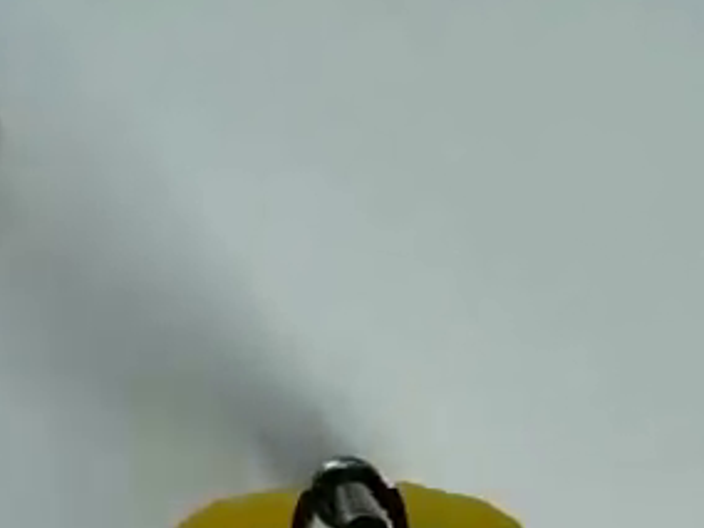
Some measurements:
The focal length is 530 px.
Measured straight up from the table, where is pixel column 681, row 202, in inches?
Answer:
It's 0.0 inches up.
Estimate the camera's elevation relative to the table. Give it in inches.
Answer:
The camera is at 5.8 inches.
